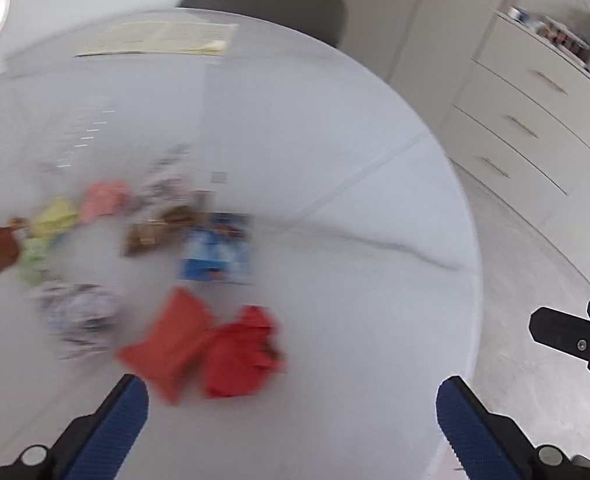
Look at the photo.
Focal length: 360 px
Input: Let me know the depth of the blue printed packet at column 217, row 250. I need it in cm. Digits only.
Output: 28.3
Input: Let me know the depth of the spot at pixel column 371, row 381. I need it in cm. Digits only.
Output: 27.1
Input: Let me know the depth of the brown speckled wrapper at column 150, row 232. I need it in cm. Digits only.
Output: 29.8
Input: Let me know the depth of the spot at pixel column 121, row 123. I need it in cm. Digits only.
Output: 42.4
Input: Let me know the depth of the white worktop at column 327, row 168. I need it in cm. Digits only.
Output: 43.1
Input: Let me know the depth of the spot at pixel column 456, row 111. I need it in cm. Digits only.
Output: 176.0
